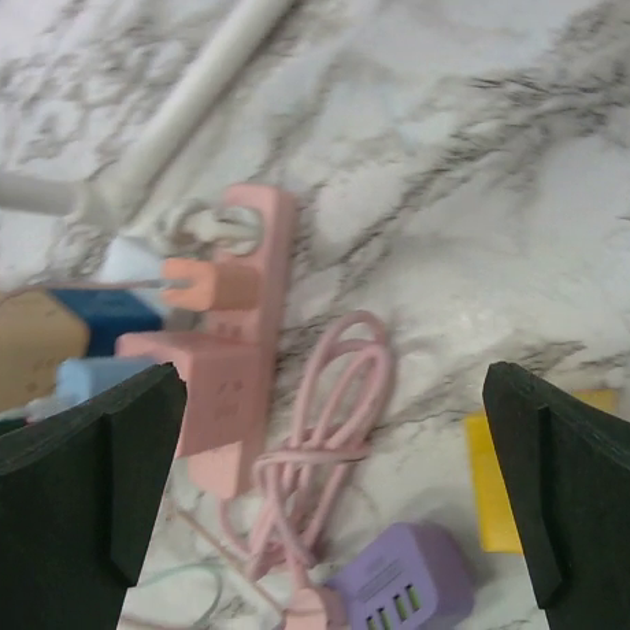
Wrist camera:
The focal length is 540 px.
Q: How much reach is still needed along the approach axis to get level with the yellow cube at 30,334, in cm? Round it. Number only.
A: 9
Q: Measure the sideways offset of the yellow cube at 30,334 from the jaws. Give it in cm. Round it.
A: 17 to the left
